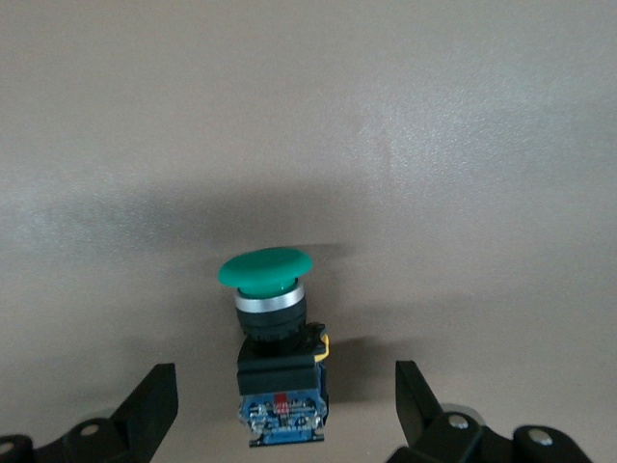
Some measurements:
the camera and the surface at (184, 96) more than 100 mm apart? Yes
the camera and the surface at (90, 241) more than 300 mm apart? No
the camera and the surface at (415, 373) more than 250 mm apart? No
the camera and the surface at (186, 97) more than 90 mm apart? Yes
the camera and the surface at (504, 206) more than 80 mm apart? Yes
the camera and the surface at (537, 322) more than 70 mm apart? Yes
